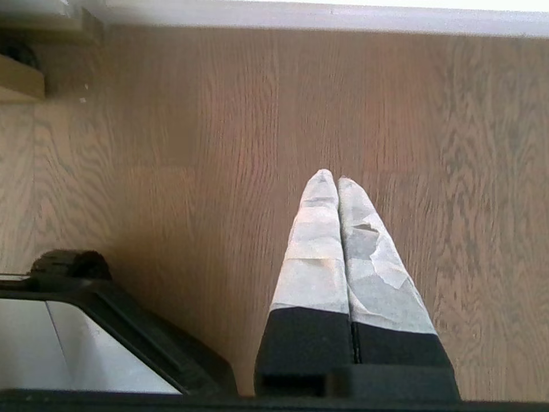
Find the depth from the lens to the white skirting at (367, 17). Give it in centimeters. The depth is 51.2 centimeters.
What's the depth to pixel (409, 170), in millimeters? About 547 millimeters.
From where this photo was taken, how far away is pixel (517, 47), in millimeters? The camera is 525 millimeters from pixel (517, 47).
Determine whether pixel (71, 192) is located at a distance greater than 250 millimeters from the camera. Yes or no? Yes.
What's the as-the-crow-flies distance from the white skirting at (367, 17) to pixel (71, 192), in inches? Estimated: 20.1 inches.
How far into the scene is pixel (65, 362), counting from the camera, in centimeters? It's roughly 34.7 centimeters from the lens.
